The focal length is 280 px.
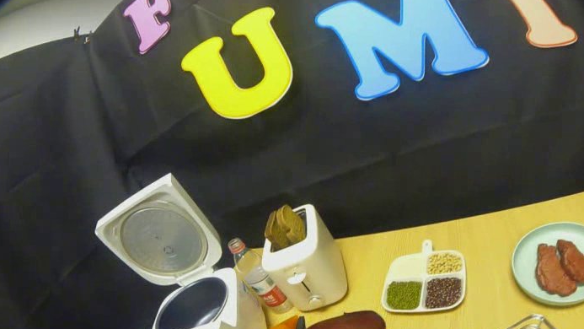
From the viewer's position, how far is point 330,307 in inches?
19.45

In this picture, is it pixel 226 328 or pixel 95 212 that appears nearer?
pixel 226 328

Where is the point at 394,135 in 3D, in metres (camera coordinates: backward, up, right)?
(-0.643, 0.089, 0.253)

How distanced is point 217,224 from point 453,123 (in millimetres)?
832

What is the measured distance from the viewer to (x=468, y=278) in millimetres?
378

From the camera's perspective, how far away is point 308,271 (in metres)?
0.47

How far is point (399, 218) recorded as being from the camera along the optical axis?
71.9 cm

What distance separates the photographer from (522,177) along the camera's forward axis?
52.7 centimetres

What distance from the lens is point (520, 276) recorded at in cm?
29.9

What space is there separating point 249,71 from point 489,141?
2.143ft

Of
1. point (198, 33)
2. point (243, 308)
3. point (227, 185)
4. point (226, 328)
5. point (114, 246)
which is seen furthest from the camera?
point (227, 185)

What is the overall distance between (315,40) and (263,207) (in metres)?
0.58

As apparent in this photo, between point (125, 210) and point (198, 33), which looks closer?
point (125, 210)

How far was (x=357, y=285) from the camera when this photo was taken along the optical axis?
0.52 m

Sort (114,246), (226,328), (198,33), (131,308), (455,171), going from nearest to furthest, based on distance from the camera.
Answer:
(226,328)
(114,246)
(455,171)
(198,33)
(131,308)

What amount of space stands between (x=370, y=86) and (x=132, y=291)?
1304mm

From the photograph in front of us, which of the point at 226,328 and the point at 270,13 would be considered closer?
the point at 226,328

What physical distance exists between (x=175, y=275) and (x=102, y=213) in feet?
2.52

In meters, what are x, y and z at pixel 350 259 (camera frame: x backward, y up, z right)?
(-0.625, -0.266, 0.145)

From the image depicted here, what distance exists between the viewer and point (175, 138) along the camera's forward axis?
852 mm

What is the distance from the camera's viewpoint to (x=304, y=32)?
618 millimetres

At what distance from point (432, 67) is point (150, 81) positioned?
842 mm

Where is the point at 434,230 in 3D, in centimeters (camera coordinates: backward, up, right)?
(-56.2, -17.1, 33.8)
